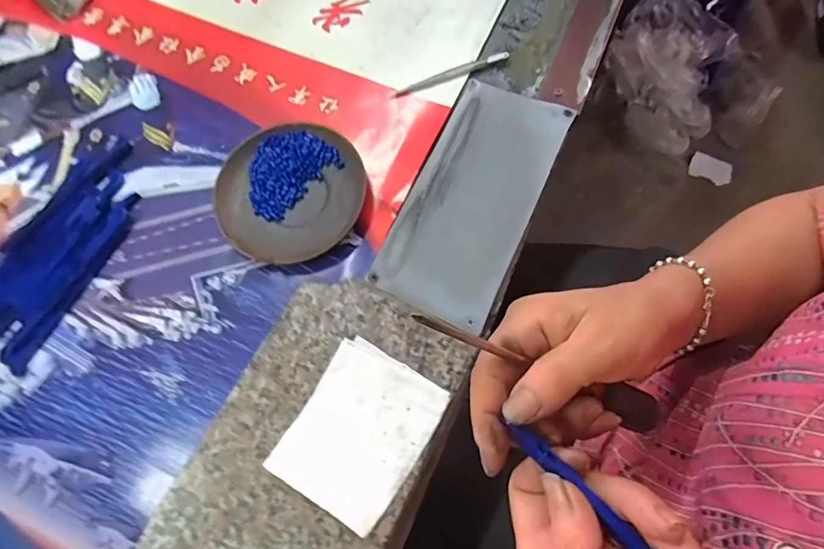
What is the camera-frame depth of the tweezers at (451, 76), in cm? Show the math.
Edges: (393, 94), (510, 54)
Actual size parallel to the image plane ≈ 10.6 cm
Size in pixels = √((510 − 393)² + (94 − 54)²) = 124 px
Focal length ≈ 480 px
Depth = focal length × actual size ÷ size in pixels = 480 × 10.6 ÷ 124 = 41.0 cm
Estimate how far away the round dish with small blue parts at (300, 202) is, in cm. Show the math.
Edges: (214, 193), (366, 193)
Actual size parallel to the image plane ≈ 11.9 cm
Size in pixels = 366 − 214 = 152 px
Depth = focal length × actual size ÷ size in pixels = 480 × 11.9 ÷ 152 = 37.6 cm
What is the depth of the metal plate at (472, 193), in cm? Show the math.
Edges: (519, 93), (425, 315)
Actual size parallel to the image plane ≈ 18.8 cm
Size in pixels = √((519 − 425)² + (315 − 93)²) = 241 px
Depth = focal length × actual size ÷ size in pixels = 480 × 18.8 ÷ 241 = 37.4 cm
